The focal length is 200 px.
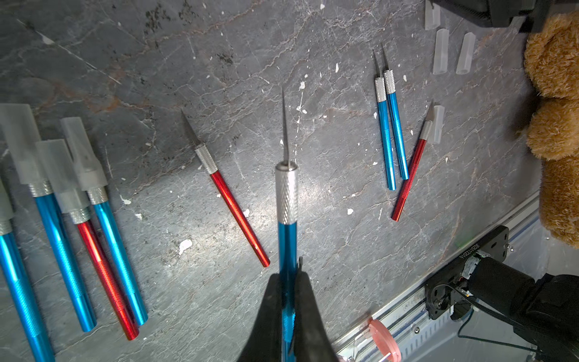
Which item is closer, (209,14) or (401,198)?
(209,14)

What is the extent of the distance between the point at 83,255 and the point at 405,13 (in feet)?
1.06

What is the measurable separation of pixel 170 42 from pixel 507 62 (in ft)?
1.32

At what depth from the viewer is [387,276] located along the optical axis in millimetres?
263

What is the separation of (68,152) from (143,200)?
0.05 m

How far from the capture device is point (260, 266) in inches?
7.44

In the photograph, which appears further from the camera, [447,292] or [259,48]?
[447,292]

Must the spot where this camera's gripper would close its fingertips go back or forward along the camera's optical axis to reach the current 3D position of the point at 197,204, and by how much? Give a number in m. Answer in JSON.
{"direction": "forward", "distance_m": 0.062}

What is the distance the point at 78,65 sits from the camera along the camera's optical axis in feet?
0.38

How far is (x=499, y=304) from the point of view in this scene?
0.28 m

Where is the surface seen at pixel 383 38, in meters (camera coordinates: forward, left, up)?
(0.191, -0.089, 0.118)

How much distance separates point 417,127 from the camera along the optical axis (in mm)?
231

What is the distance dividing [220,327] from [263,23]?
9.51 inches

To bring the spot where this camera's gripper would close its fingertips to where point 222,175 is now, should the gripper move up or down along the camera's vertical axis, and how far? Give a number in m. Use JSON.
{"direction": "up", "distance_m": 0.049}

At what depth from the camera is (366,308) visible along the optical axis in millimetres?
260

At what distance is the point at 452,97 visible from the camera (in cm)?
24.4

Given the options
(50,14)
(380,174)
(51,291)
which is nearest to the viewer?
(50,14)

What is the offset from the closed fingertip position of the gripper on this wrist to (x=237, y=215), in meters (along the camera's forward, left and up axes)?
(0.069, 0.042, 0.018)

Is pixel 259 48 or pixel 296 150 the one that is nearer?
pixel 259 48

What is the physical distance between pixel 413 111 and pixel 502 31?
17.1 cm

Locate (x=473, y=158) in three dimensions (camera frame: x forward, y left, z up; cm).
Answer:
(28.5, -25.9, 2.0)

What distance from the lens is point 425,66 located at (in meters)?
0.22

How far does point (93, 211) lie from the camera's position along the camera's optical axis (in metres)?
0.13

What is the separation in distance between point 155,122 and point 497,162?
448mm

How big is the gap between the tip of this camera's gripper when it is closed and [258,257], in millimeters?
92

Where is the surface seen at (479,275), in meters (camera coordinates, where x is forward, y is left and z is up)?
(0.301, -0.283, -0.142)

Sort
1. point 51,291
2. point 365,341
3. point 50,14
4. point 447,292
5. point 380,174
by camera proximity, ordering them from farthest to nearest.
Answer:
point 447,292
point 365,341
point 380,174
point 51,291
point 50,14
